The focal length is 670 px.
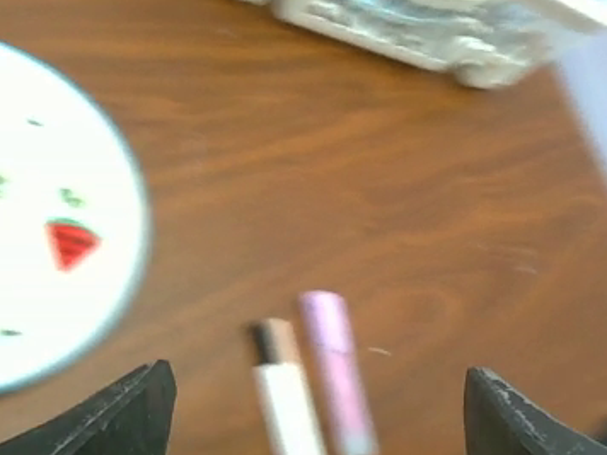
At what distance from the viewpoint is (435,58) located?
613 millimetres

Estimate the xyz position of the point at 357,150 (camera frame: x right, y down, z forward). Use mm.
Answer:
(46, -63, 556)

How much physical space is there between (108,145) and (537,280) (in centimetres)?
41.8

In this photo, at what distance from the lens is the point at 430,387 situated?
1.666 ft

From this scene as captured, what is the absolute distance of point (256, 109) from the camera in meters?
0.513

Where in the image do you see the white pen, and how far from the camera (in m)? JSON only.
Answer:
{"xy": [292, 433], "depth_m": 0.420}

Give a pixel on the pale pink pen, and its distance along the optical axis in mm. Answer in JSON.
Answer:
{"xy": [338, 397], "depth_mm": 444}

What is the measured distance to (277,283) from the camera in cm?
46.6

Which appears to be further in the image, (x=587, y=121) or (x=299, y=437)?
(x=587, y=121)

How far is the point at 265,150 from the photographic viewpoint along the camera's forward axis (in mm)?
503

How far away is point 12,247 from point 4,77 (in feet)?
0.336

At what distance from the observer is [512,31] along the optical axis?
23.27 inches

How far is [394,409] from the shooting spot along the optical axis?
0.481 meters

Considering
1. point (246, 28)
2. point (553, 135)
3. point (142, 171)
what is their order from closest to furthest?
point (142, 171) → point (246, 28) → point (553, 135)

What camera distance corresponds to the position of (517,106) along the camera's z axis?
28.15 inches

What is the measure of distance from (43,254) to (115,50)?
6.31 inches

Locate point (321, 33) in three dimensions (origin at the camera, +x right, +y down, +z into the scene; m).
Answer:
(0.016, -0.162, 0.566)

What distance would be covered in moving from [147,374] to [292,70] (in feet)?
1.453

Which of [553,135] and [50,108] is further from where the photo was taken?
[553,135]
